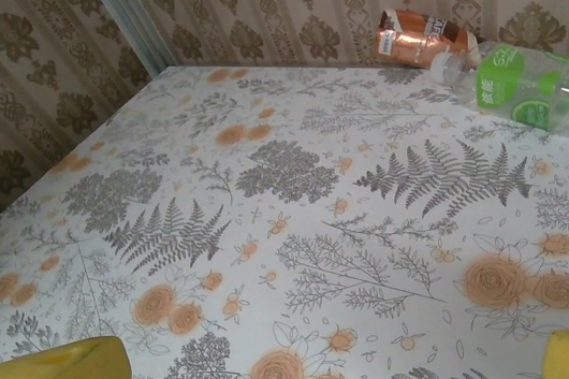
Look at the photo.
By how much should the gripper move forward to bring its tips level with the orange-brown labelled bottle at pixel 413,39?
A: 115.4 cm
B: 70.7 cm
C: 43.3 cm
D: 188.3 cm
C
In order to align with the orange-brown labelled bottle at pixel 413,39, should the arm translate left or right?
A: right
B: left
A
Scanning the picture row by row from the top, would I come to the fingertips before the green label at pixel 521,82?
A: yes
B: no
B
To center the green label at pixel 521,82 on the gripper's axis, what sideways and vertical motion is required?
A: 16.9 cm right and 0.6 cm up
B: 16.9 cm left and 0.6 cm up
A
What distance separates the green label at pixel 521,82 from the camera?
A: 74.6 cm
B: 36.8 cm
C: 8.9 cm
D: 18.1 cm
B
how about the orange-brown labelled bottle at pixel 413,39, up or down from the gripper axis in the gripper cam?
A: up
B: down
A
